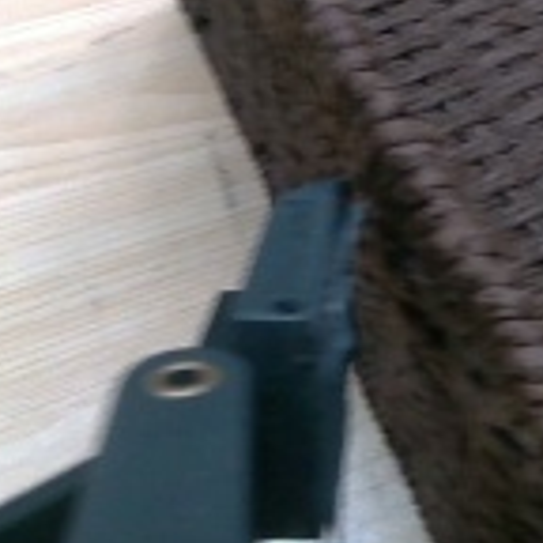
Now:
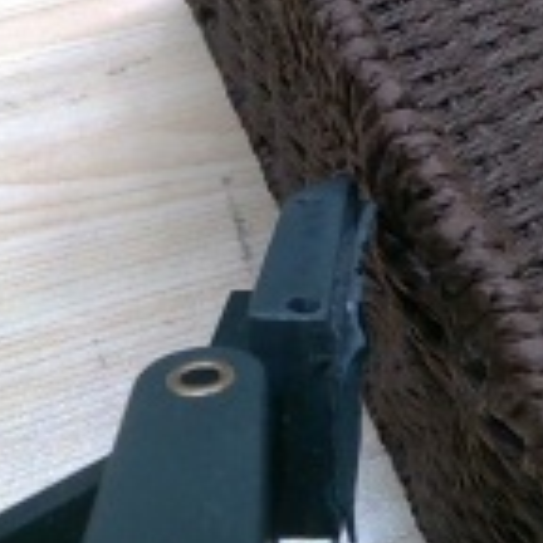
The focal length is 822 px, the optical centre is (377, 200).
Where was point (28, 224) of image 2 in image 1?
[22, 183]
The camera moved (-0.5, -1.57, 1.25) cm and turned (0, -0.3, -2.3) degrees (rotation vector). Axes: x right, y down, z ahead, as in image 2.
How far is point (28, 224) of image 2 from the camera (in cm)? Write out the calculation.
In image 1: (22, 183)
Lens distortion: small
Without the rotation = (22, 183) rotated by (0, 0.3, 2.3) degrees = (28, 169)
Shift in y = 169 − 224 = -55 px
Pixels from centre = 169 − 200 = -31 px
Depth = (focal length × move down − pixels from centre × move ahead) / shift = (822 × (-1.57) − (-31) × 1.25) / (-55) = (-1290.54 − (-38.75)) / (-55) = -1251.79 / (-55) = 22.8 cm
